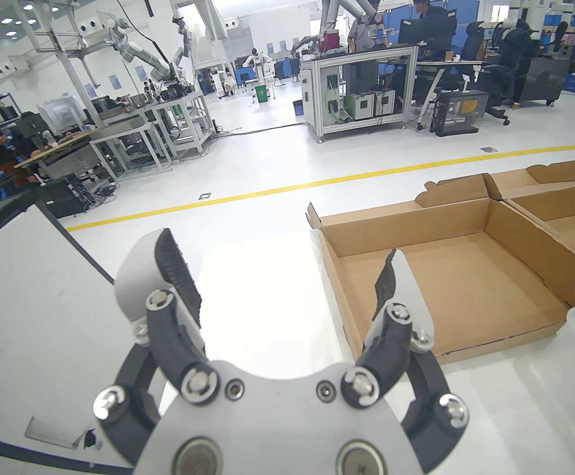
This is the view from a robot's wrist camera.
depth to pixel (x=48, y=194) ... 234.5 centimeters.
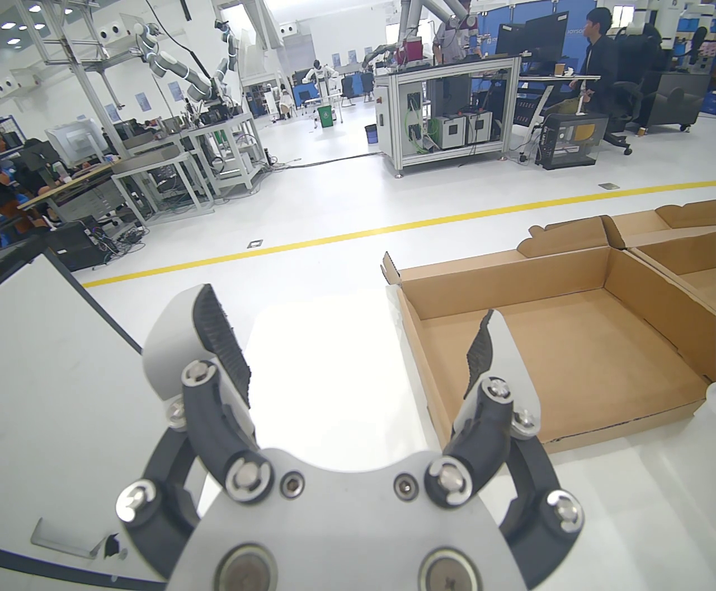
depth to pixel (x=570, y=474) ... 22.8 centimeters.
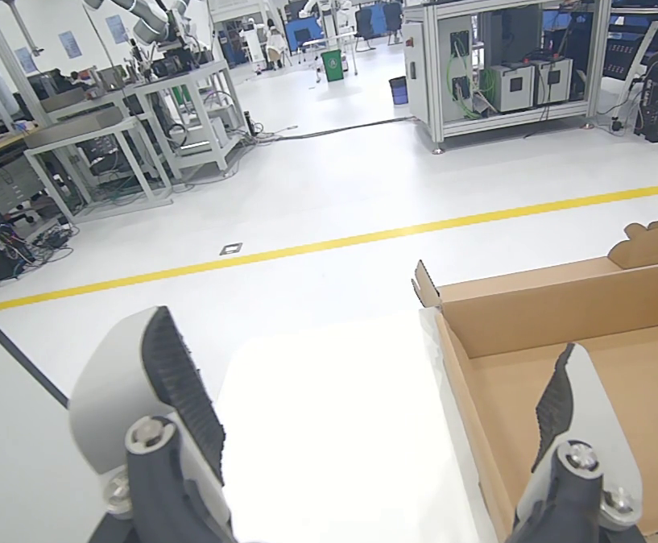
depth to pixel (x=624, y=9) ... 243.1 centimeters.
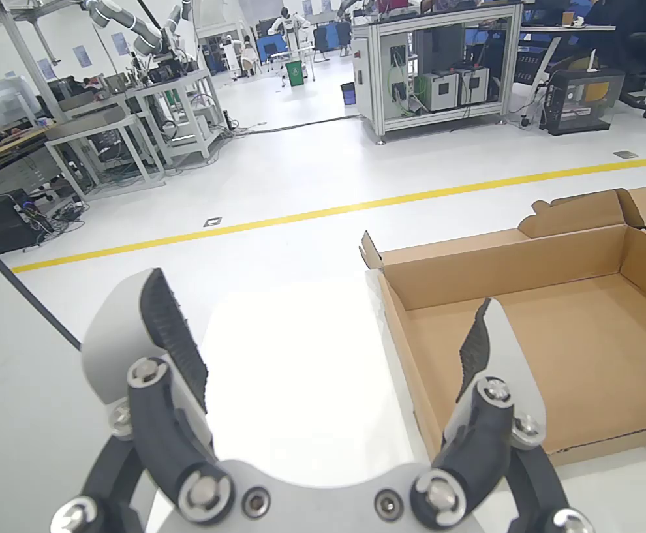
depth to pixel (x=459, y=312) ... 38.2 centimeters.
